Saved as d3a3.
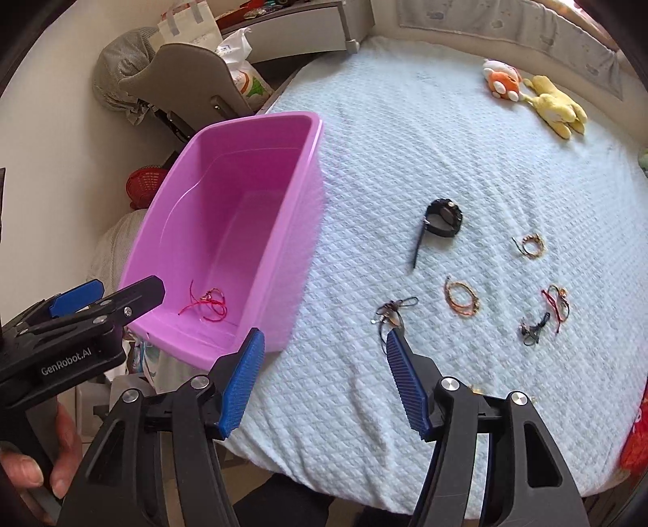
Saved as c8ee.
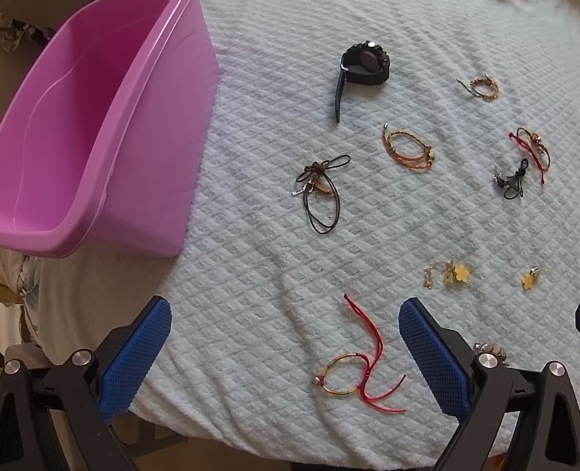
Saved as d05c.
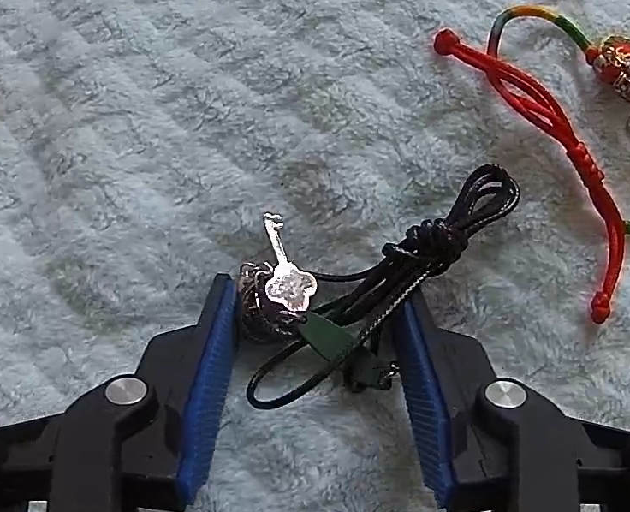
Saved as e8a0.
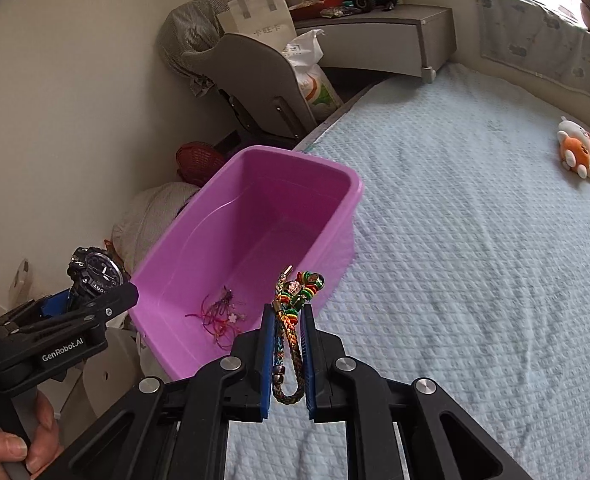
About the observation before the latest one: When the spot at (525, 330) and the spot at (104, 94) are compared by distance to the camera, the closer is the spot at (525, 330).
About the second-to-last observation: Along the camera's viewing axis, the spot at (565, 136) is 11.6cm out.
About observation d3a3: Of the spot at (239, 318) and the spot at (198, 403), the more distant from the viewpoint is the spot at (239, 318).
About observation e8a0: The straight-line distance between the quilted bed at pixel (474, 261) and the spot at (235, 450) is 54.1cm.
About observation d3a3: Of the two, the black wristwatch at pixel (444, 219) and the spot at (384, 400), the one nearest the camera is the spot at (384, 400).
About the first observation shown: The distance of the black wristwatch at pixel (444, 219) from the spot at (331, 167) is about 25.1cm.
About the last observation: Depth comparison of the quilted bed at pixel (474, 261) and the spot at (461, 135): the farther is the spot at (461, 135).
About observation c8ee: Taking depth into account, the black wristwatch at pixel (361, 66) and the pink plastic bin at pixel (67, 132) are 44.3cm apart.
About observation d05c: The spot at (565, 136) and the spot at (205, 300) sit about 9.5cm from each other.
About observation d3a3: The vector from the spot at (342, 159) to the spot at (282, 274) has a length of 32.5cm.
